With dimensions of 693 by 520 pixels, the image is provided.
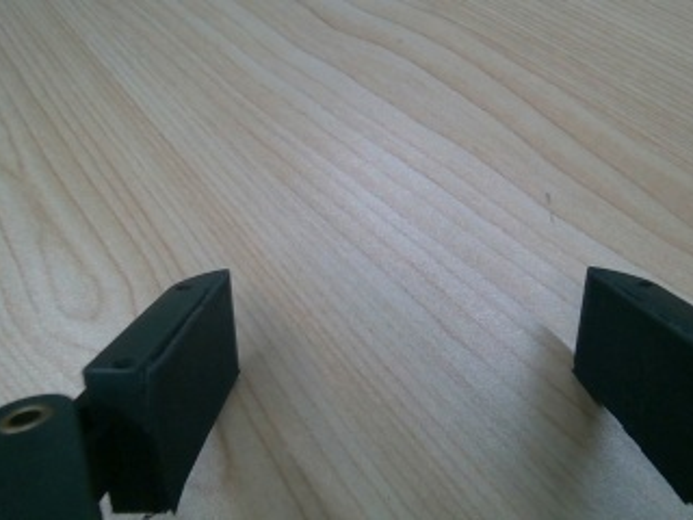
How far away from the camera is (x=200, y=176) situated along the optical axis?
132mm

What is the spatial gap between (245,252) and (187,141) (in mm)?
43

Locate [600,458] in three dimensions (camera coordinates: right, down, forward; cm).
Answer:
(5.1, 4.0, 9.3)

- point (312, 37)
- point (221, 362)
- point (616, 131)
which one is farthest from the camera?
point (312, 37)

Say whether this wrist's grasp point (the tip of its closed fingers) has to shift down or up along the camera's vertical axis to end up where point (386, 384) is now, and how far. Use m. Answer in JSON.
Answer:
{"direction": "down", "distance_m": 0.021}

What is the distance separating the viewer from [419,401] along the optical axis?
100 millimetres

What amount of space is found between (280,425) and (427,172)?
76mm

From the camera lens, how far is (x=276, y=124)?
0.141 metres

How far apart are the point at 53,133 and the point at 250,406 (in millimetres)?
104

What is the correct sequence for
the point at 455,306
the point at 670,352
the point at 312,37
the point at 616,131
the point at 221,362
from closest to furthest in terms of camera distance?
the point at 670,352 → the point at 221,362 → the point at 455,306 → the point at 616,131 → the point at 312,37

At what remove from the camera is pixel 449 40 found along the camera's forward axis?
0.158 meters

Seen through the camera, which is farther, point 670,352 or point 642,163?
point 642,163

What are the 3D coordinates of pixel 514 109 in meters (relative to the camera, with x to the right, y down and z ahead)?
(0.051, -0.046, 0.141)

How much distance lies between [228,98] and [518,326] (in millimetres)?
108

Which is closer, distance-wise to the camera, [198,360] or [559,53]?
[198,360]

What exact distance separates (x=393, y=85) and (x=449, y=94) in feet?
0.059

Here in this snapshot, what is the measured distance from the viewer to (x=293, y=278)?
115mm

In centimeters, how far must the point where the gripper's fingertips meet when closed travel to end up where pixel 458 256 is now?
1.7

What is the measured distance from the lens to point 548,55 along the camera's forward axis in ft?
0.503

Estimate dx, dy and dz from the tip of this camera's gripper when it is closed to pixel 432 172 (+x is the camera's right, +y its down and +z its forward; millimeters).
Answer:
(10, -31, 18)

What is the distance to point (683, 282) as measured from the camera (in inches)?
4.37

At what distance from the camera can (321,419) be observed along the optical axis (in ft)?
0.323

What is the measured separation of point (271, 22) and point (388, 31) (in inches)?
1.62

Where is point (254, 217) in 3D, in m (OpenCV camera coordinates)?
(-0.024, -0.011, 0.124)

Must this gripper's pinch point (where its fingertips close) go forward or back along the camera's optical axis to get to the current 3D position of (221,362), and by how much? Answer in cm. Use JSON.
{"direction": "back", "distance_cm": 2.7}

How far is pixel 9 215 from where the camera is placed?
0.127 m

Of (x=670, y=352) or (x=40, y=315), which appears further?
(x=40, y=315)
